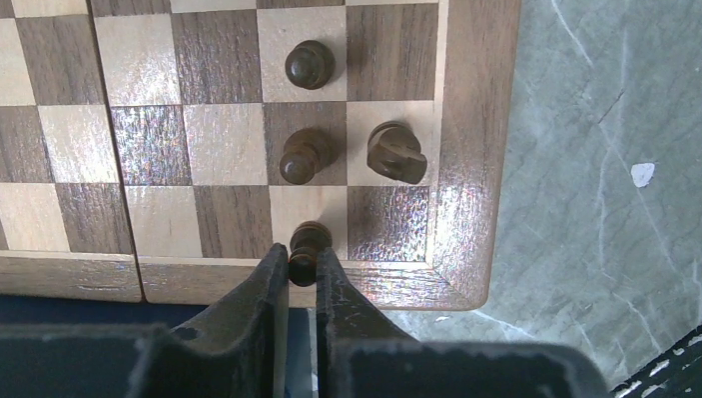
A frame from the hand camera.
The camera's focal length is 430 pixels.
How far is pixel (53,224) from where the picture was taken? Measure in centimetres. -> about 17.2 centimetres
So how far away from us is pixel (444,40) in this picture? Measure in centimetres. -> about 14.3 centimetres
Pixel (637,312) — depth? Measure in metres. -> about 0.200 metres
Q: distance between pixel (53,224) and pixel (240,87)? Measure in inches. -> about 4.0 inches
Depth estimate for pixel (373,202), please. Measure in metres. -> about 0.162 metres
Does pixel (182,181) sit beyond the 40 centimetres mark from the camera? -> no
